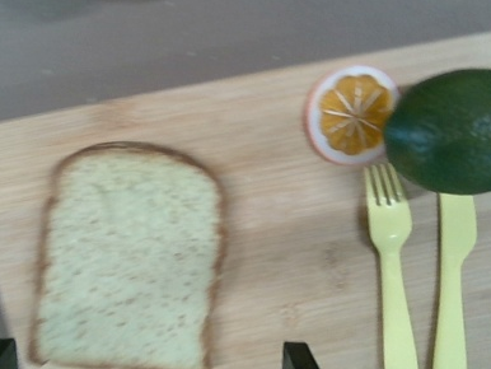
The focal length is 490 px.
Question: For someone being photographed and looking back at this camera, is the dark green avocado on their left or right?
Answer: left

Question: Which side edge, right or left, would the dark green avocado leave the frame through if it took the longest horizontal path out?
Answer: left

